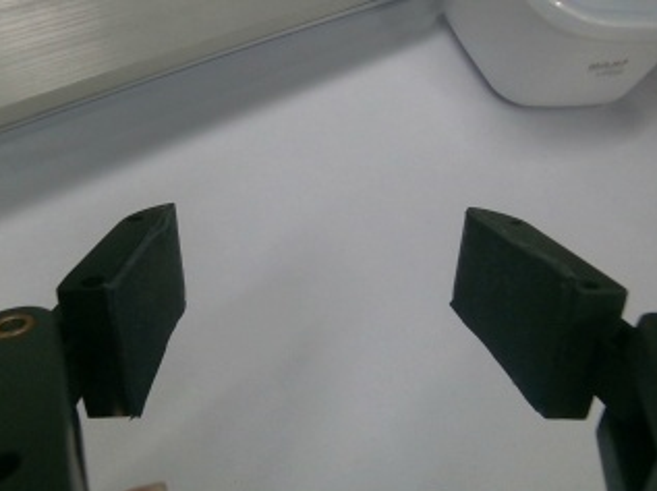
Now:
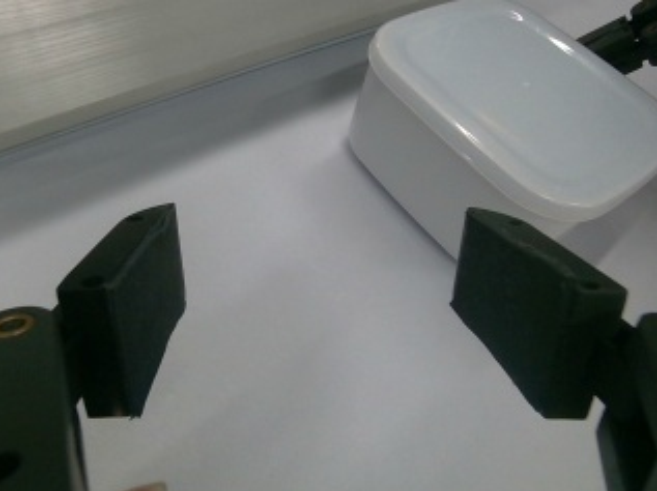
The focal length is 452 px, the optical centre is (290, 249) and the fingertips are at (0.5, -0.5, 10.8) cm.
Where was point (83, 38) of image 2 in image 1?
[37, 23]
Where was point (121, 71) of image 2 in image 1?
[78, 58]
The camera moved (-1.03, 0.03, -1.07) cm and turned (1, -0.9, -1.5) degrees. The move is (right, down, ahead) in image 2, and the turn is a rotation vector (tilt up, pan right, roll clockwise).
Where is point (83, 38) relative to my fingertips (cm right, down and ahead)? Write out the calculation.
Same point in image 1: (37, 23)
Lens distortion: small
Without the rotation = (37, 23) rotated by (-1, 0.9, 1.5) degrees = (54, 28)
Shift in x = 54 - 83 = -29 px
Pixels from centre = 54 - 290 = -236 px
Depth = (focal length · move right - pixels from centre · move ahead) / shift = (452 · (-1.03) - (-236) · (-1.07)) / (-29) = (-465.56 - 252.52) / (-29) = -718.08 / (-29) = 24.8 cm
Right of the camera ≈ -11.5 cm
Down from the camera ≈ -11.7 cm
Offset = (right, down, depth) - fingertips = (-11.5, -11.7, 24.8) - (0.5, -0.5, 10.8) = (-12.0, -11.2, 14.0) cm
Would the fingertips close on that exact spot? no
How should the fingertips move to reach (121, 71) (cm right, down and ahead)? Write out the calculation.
Same point in image 1: (78, 58)
Lens distortion: small
Without the rotation = (78, 58) rotated by (-1, 0.9, 1.5) degrees = (93, 63)
Shift in x = 93 - 121 = -28 px
Pixels from centre = 93 - 290 = -197 px
Depth = (focal length · move right - pixels from centre · move ahead) / shift = (452 · (-1.03) - (-197) · (-1.07)) / (-28) = (-465.56 - 210.79) / (-28) = -676.35 / (-28) = 24.2 cm
Right of the camera = (x - centre x) · depth / focal length = (121 - 290) · 24.2 / 452 = -9.0 cm
Down from the camera = (y - centre y) · depth / focal length = (71 - 249) · 24.2 / 452 = -9.5 cm
Offset = (right, down, depth) - fingertips = (-9.0, -9.5, 24.2) - (0.5, -0.5, 10.8) = (-9.5, -9.0, 13.4) cm
Would the fingertips close on that exact spot? no
